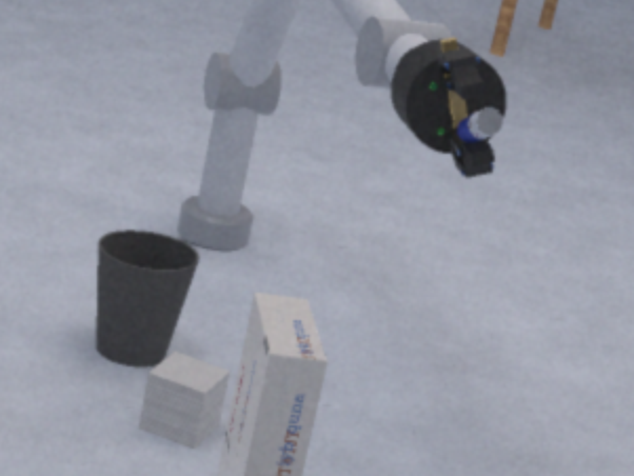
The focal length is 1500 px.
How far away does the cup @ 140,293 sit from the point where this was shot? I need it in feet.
Roughly 4.0 ft
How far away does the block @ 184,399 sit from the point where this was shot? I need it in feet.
Roughly 3.8 ft
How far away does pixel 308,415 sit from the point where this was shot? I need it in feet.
Roughly 3.2 ft
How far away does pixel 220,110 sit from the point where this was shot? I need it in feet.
Roughly 5.0 ft
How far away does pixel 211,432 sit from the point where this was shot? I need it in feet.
Roughly 3.9 ft
